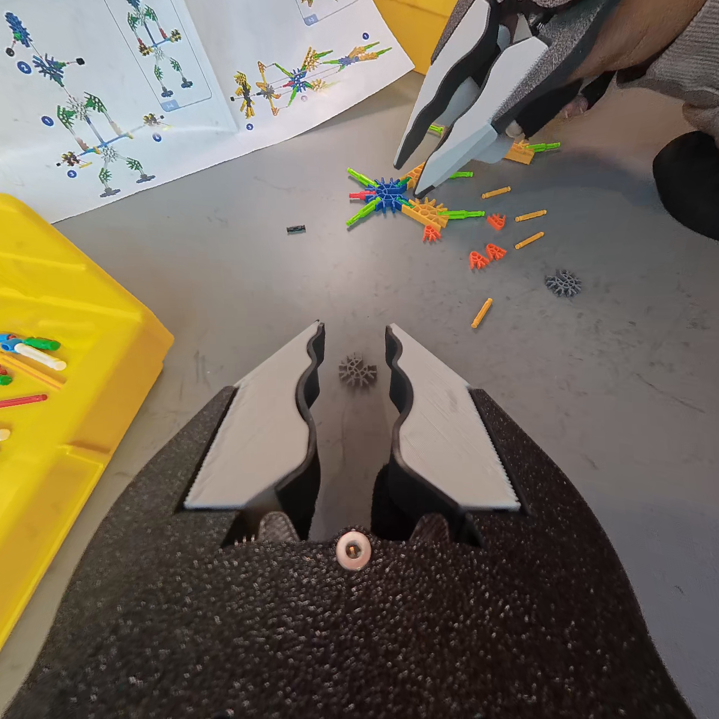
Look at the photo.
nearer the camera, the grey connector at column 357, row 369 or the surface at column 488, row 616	the surface at column 488, row 616
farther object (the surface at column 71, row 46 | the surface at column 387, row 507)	the surface at column 71, row 46
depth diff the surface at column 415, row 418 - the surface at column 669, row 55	-10.9 cm
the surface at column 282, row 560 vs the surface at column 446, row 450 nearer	the surface at column 282, row 560
